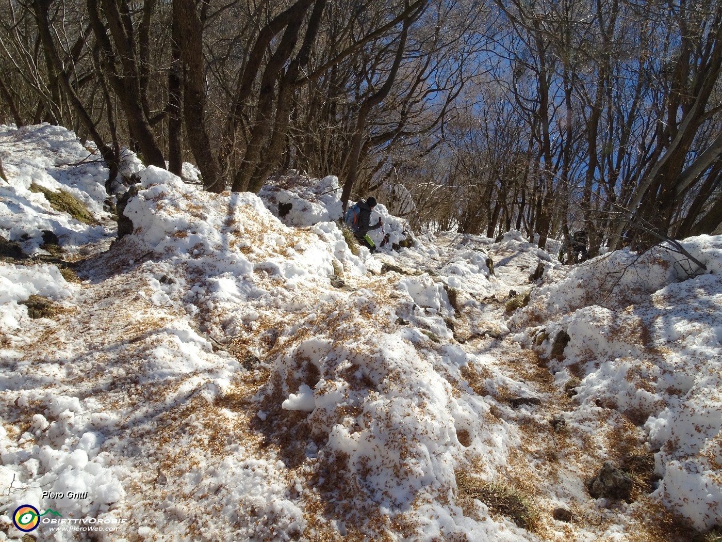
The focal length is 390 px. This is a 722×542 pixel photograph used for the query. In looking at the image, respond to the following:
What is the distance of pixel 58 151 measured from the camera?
7.08m

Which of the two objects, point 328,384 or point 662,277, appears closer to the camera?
point 328,384

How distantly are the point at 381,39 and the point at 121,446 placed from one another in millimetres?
13125

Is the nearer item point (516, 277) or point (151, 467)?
point (151, 467)

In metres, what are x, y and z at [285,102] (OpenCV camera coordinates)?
(-1.25, -2.79, 6.42)

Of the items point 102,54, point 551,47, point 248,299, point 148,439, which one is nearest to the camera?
point 148,439

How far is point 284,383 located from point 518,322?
3.45 meters

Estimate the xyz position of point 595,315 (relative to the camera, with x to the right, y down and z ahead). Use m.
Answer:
(2.51, 0.47, 4.15)

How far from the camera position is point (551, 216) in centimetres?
1255

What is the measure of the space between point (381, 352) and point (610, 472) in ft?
5.61

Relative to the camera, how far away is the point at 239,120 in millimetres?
7562

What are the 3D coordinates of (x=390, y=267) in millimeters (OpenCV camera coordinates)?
(542, -62, 7211)

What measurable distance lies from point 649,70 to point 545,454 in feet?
31.8

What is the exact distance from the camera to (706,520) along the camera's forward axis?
7.14ft

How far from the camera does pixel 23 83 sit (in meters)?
13.2

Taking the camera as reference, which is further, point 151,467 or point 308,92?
point 308,92

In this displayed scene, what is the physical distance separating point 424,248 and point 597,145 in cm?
901

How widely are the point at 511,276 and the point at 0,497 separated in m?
9.13

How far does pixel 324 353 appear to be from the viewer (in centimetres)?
315

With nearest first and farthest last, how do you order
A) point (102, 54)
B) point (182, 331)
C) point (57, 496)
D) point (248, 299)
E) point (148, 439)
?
1. point (57, 496)
2. point (148, 439)
3. point (182, 331)
4. point (248, 299)
5. point (102, 54)

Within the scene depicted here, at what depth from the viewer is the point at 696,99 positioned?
6.88m

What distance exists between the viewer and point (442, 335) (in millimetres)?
4293

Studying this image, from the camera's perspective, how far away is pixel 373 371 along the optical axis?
9.38 ft
